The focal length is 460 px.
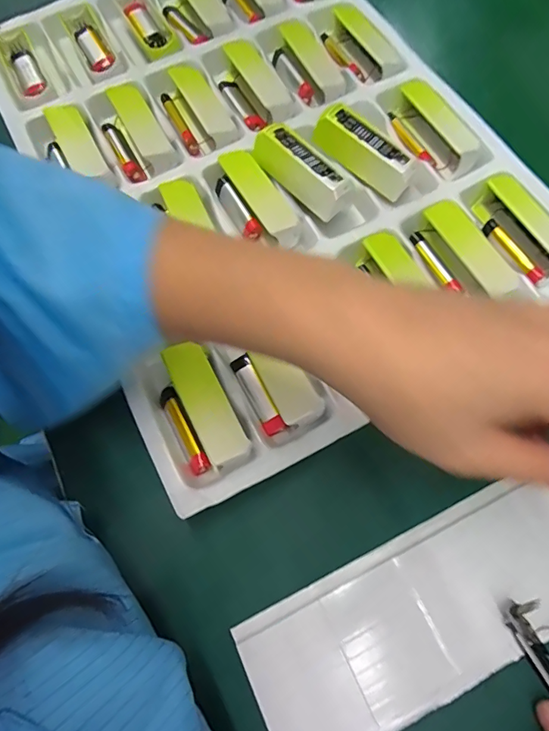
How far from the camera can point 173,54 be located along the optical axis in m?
0.398

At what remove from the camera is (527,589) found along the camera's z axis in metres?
0.237

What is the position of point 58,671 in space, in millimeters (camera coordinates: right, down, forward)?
(-76, 109, 165)

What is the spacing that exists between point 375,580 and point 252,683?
0.083m

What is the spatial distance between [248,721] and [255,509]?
107 millimetres

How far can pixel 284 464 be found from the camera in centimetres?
25.8

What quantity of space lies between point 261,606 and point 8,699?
0.420 feet

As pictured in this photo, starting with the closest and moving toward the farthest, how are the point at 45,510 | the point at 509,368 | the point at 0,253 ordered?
the point at 509,368 < the point at 0,253 < the point at 45,510

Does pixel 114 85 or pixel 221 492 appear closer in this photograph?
pixel 221 492

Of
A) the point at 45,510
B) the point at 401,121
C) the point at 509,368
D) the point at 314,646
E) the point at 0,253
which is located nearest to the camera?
the point at 509,368

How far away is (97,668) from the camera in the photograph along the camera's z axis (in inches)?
6.80

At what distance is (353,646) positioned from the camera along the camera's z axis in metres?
0.241

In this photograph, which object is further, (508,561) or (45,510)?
(508,561)

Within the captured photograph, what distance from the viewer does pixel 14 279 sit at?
0.189 meters

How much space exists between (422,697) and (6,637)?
194 mm

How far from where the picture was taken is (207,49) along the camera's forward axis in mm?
401

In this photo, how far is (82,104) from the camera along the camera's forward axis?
38.8 centimetres

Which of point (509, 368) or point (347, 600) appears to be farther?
point (347, 600)

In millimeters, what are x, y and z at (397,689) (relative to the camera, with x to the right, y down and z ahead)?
(64, 168, 229)

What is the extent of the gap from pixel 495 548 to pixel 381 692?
0.318 feet

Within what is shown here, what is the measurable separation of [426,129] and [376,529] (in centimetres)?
31.8

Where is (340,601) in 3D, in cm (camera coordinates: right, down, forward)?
(3.7, 13.1, 24.9)

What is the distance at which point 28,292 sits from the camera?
0.627 feet
